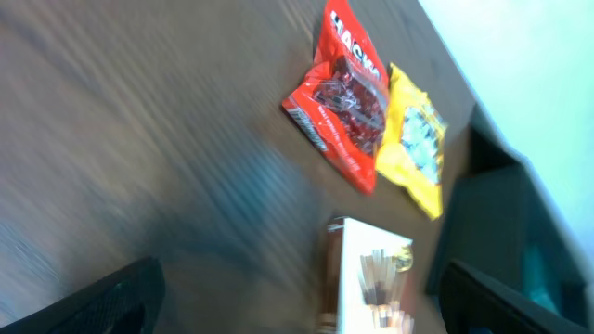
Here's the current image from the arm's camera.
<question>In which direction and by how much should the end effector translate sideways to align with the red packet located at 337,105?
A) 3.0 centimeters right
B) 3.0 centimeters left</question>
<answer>A</answer>
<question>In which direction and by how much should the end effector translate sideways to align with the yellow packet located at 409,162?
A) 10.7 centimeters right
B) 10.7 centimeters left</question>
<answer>A</answer>
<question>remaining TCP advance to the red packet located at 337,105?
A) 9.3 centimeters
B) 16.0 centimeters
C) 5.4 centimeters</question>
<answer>B</answer>
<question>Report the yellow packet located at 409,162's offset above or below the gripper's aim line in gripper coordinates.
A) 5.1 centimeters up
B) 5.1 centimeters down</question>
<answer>B</answer>
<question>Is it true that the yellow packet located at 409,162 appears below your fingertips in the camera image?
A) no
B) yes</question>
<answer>A</answer>
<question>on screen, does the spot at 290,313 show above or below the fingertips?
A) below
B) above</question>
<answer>A</answer>
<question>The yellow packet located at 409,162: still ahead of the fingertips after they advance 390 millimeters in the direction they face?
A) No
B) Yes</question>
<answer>A</answer>
